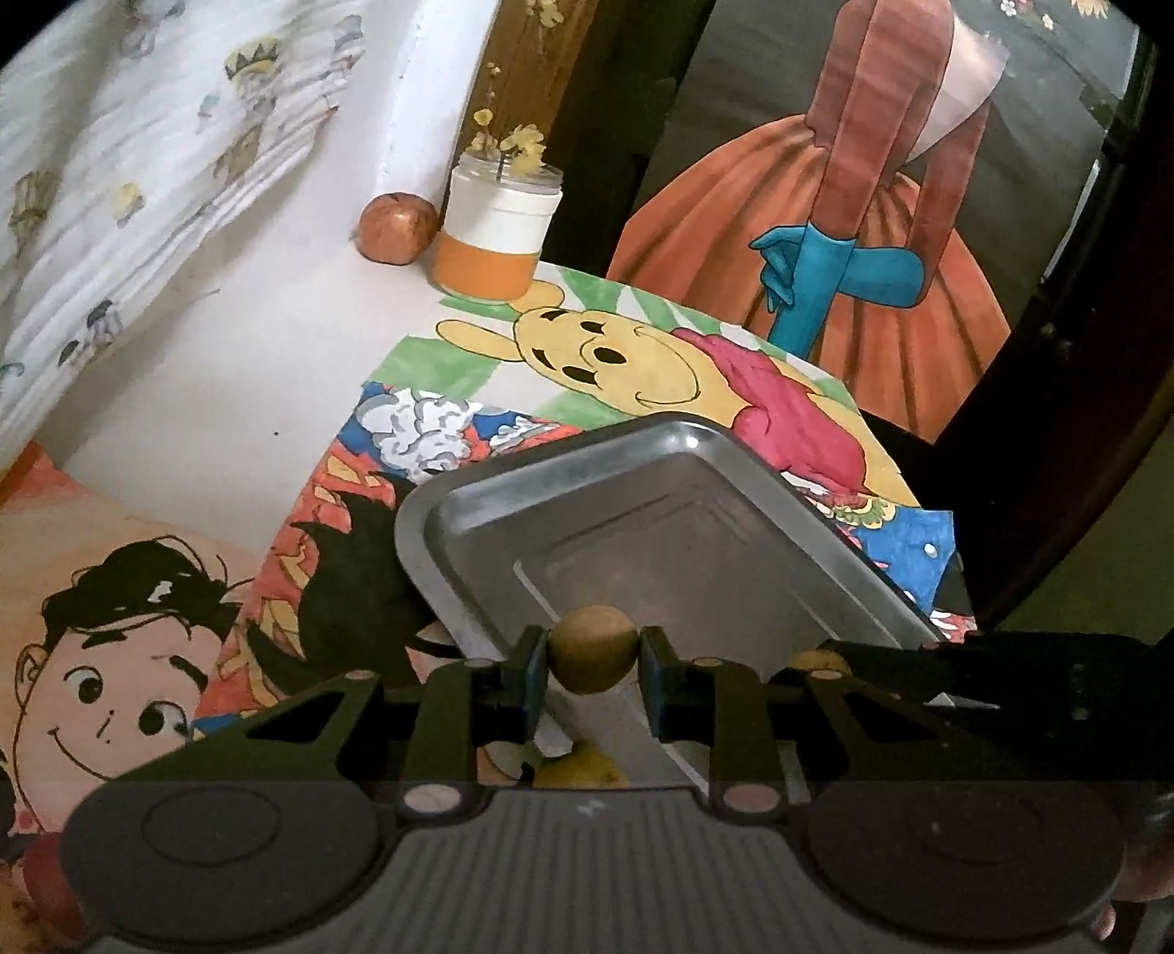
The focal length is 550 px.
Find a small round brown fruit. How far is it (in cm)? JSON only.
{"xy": [593, 648], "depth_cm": 13.2}
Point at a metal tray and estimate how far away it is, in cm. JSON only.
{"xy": [470, 507], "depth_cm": 21.9}
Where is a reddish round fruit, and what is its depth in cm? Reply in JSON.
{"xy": [395, 228], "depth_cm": 36.4}
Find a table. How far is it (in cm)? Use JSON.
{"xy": [221, 382], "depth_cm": 23.0}
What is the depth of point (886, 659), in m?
0.178
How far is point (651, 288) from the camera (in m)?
0.680
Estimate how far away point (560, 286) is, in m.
0.441
